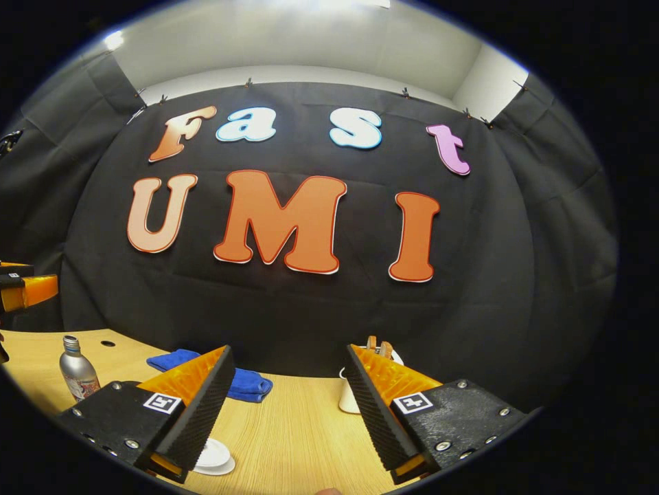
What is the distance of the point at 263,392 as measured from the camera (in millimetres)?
433

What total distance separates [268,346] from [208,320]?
0.201m

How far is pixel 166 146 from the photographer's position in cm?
61.9

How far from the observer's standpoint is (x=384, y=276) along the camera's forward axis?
614 mm

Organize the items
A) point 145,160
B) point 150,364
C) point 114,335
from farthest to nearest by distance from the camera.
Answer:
point 145,160 → point 114,335 → point 150,364

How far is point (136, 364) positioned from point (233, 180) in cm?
71.3

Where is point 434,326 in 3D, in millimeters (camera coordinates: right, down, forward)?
(349, 277, 608)

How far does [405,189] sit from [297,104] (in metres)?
0.570

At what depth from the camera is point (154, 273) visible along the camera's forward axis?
20.77 inches

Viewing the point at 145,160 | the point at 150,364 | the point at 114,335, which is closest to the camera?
the point at 150,364

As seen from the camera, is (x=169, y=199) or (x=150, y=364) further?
(x=169, y=199)

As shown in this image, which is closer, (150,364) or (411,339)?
(150,364)

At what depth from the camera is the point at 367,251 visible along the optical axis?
617 mm

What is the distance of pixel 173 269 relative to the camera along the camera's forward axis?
21.22 inches

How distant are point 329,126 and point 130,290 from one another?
973mm

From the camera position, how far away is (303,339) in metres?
0.597

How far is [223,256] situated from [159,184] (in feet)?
1.350

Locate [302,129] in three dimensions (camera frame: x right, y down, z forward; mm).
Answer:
(-76, -478, 681)

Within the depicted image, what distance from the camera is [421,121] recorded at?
74.1cm

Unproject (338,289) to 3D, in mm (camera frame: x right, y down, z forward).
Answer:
(26, 134, 609)

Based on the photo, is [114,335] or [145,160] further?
[145,160]

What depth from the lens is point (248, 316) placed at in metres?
0.574

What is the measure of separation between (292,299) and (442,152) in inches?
32.02
